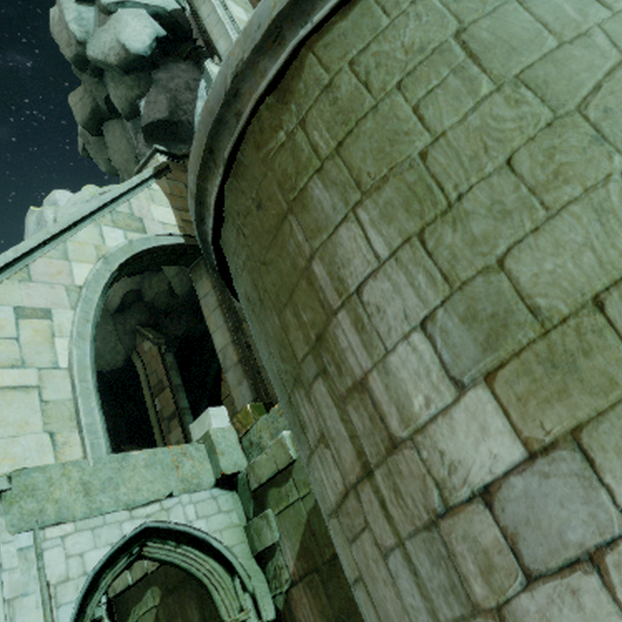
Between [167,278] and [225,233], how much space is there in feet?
91.4

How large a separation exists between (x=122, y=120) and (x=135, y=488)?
1761cm

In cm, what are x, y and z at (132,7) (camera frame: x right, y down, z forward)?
(-660, -1134, 1965)

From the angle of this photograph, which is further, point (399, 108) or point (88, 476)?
point (88, 476)

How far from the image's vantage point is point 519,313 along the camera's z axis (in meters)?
2.20

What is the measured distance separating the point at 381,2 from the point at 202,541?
26.8 feet

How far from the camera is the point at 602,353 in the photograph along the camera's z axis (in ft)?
6.50

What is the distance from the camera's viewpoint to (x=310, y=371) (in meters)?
3.33

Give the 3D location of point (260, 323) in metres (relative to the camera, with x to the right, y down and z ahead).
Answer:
(-0.35, 0.07, 4.10)

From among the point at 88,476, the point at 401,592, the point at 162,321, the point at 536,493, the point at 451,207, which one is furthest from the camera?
the point at 162,321

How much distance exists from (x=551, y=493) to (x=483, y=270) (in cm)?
94

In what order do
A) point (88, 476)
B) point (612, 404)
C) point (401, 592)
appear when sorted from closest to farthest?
point (612, 404) → point (401, 592) → point (88, 476)

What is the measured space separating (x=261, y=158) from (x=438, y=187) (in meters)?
1.46

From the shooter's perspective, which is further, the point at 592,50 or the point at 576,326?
the point at 592,50

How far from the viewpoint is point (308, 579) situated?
8.36 meters

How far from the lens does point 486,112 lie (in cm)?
240

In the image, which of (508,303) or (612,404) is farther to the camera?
(508,303)

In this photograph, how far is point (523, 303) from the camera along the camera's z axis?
7.23 feet

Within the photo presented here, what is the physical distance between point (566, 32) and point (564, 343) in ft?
5.05

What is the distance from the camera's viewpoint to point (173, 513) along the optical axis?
28.2ft

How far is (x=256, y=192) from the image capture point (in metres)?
3.66

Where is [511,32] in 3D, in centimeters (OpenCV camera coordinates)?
(102, -142, 243)

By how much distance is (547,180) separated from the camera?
2.19 metres
